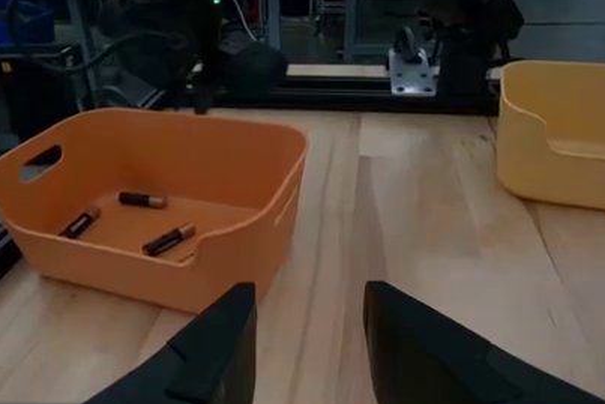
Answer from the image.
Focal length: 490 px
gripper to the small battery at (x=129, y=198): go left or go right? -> left
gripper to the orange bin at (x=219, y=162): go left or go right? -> left
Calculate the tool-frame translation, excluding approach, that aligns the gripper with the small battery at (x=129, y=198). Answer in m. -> left: 0.124, down: 0.070
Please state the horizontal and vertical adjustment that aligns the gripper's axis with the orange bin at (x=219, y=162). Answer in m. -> left: 0.044, down: 0.033
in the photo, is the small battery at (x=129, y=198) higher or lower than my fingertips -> higher
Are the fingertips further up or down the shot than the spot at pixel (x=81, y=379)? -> up
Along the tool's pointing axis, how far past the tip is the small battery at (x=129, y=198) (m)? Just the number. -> 0.300
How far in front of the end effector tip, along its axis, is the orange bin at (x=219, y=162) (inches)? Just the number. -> 10.9
